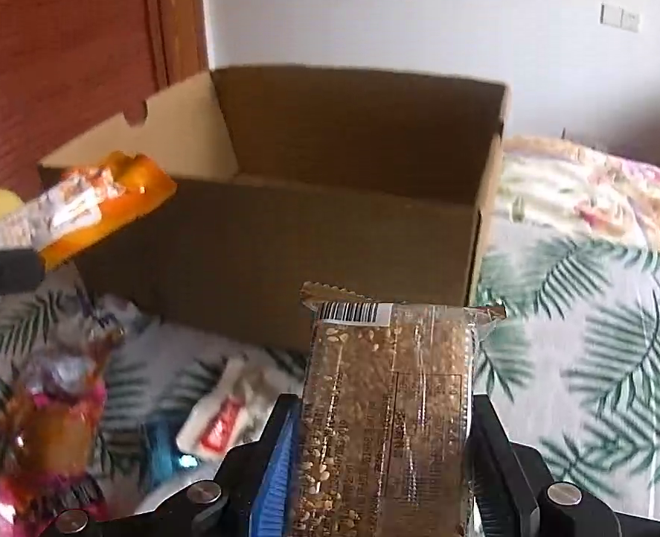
**Question:** What's the camera's distance to the pouch located at (95, 208)? Roughly is fine.
**Answer:** 7 inches.

**Question:** What's the camera's distance to the box located at (318, 240)? Roughly is fine.
**Answer:** 9 inches.

**Question:** What's the camera's distance to the palm-leaf bedspread located at (631, 345)? Roughly is fine.
**Answer:** 10 inches.

**Question:** What's the camera's distance to the spot at (179, 252)? Roughly is fine.
**Answer:** 10 inches.

**Question:** What's the camera's distance to the spot at (524, 206)? Roughly is fine.
**Answer:** 37 inches.

**Question:** What's the camera's distance to the spot at (436, 112)? Roughly is fine.
**Answer:** 15 inches.

**Question:** Estimate the camera's range to the spot at (472, 7). Roughly is fine.
**Answer:** 64 inches.

**Question:** Can you tell how far the spot at (78, 80) is from the camera? Roughly is fine.
**Answer:** 37 inches.

